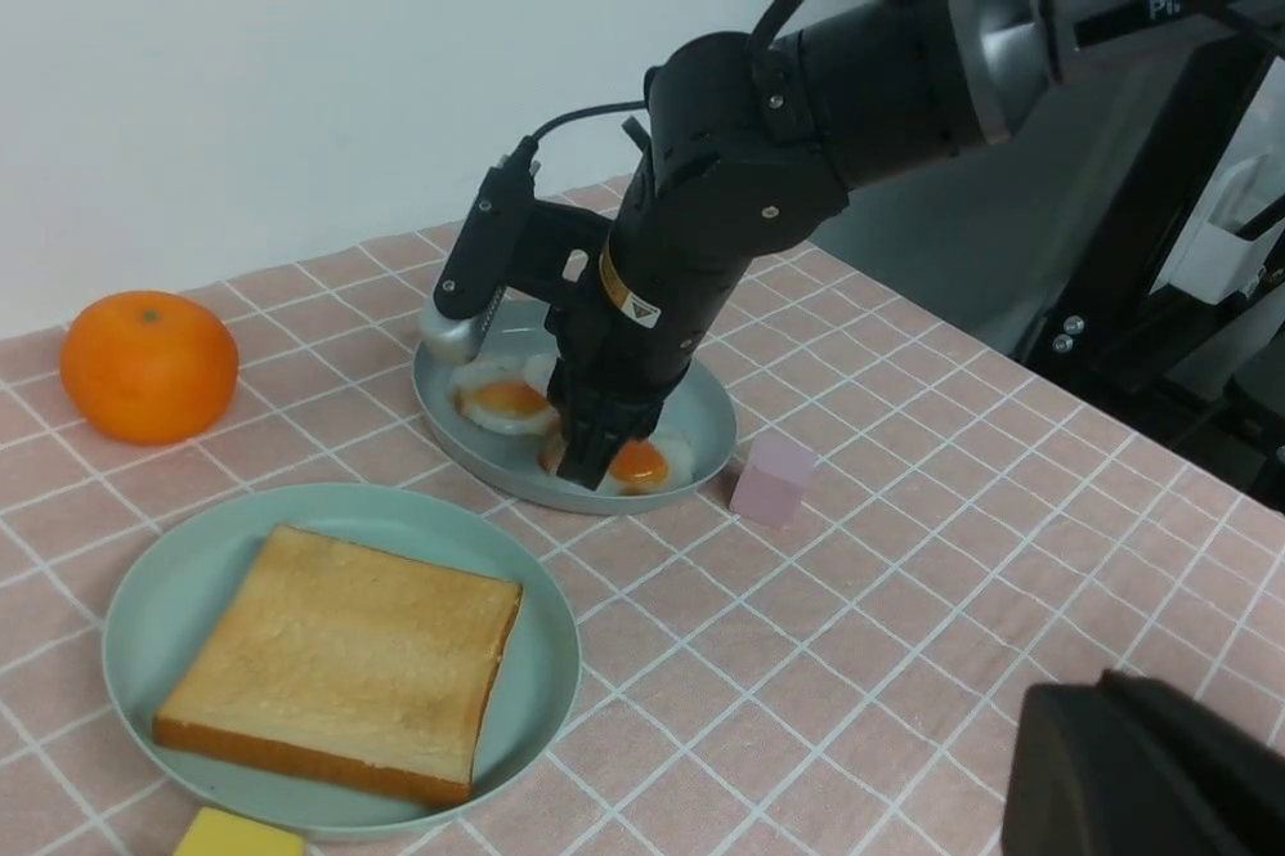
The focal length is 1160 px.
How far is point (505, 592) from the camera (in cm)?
52.5
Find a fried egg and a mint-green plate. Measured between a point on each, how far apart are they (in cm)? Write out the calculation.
Fried egg: pixel (497, 394), depth ≈ 63.9 cm
Mint-green plate: pixel (177, 590), depth ≈ 50.4 cm
Difference across the image ≈ 15.3 cm
Depth difference = 63.9 − 50.4 = 13.5 cm
Distance = √(difference across the image² + depth difference²) = √(15.3² + 13.5²) = 20.4 cm
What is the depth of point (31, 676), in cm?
45.3
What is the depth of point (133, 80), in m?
0.569
